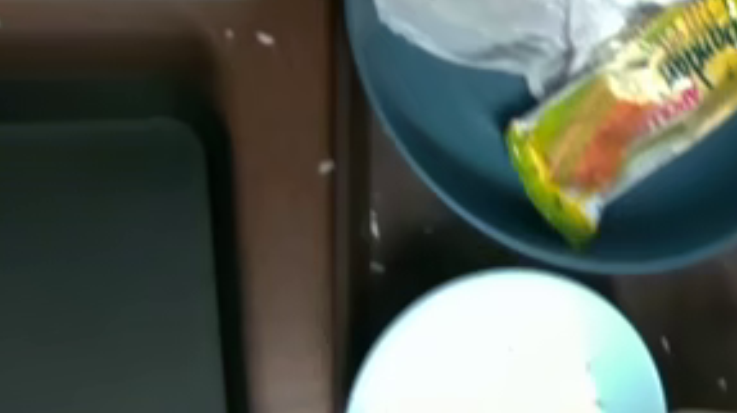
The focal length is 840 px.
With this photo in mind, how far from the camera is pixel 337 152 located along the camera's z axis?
33.2 centimetres

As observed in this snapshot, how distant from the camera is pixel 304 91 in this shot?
33.2cm

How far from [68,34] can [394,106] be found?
0.398ft

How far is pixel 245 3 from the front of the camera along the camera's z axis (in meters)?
0.331

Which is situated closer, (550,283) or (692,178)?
(550,283)

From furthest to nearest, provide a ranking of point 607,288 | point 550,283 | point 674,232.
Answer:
point 607,288 → point 674,232 → point 550,283

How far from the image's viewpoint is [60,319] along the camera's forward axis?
315 millimetres

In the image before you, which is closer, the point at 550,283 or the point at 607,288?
the point at 550,283

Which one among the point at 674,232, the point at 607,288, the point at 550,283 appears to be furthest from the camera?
the point at 607,288

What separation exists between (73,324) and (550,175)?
0.185 meters

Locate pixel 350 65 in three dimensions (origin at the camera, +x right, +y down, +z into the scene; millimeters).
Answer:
(-6, -54, 331)

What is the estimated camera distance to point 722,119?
1.096ft

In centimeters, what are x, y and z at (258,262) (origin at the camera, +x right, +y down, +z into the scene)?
(-4.1, 2.2, 32.7)

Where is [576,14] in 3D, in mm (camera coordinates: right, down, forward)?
(80, -74, 316)

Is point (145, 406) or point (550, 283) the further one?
point (145, 406)

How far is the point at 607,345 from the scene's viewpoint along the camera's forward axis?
1.019 feet

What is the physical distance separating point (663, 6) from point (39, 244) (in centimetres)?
25.3

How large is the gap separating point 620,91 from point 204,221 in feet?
0.554

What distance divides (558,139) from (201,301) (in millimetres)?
149

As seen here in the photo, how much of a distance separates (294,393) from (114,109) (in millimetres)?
125

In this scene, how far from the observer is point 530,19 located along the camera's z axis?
1.057 ft

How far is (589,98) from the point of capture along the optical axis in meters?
0.324

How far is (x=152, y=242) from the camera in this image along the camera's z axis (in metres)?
0.320
